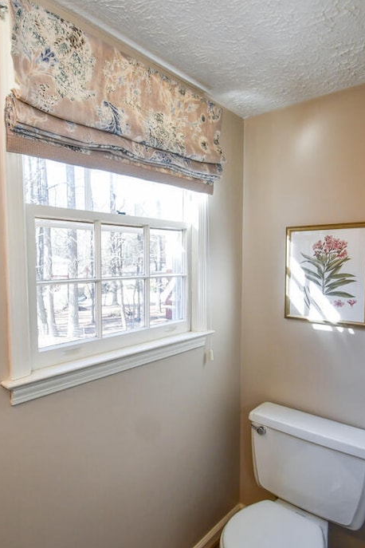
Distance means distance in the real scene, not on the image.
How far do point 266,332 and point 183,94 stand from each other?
1275mm

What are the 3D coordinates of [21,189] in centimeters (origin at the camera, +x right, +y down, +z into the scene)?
(-49, -25, 104)

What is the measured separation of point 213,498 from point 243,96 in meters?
2.13

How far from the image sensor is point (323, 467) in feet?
5.13

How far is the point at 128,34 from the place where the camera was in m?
1.29

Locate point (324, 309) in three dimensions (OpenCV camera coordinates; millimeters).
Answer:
(703, 179, 1762)

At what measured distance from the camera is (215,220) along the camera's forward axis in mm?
1840

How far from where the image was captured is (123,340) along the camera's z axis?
141cm

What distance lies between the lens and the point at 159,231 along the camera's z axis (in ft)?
5.34

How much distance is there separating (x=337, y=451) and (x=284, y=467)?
28cm

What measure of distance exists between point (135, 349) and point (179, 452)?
2.08 ft

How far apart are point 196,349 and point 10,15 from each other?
4.71 feet

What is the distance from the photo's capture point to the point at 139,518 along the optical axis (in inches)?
56.5

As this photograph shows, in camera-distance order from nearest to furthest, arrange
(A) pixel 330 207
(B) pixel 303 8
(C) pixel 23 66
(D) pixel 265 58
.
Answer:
(C) pixel 23 66
(B) pixel 303 8
(D) pixel 265 58
(A) pixel 330 207

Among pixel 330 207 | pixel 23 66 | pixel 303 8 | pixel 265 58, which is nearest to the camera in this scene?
pixel 23 66

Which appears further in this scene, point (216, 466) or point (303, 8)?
point (216, 466)

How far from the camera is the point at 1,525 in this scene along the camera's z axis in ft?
3.26

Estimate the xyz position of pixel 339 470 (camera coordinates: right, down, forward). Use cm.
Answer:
(69, 87, 153)

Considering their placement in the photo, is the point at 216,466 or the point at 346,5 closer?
the point at 346,5

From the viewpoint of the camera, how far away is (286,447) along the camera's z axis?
1.67 meters

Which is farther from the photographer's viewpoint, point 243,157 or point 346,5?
point 243,157

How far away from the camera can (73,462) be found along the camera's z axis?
1.19 metres

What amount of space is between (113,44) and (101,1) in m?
0.20
